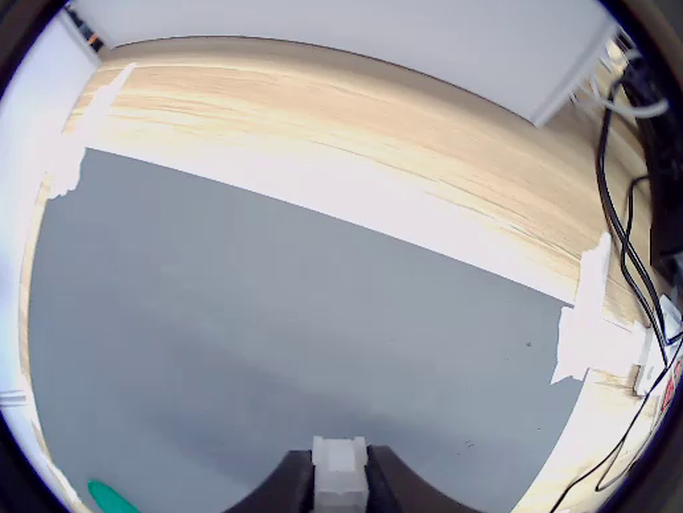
distance camera to pixel column 283, row 362: 17 cm
distance from camera to pixel column 120, row 144: 18 cm
pixel column 607, row 292 range from camera: 16 cm
pixel column 511, row 488 distance from viewpoint: 15 cm
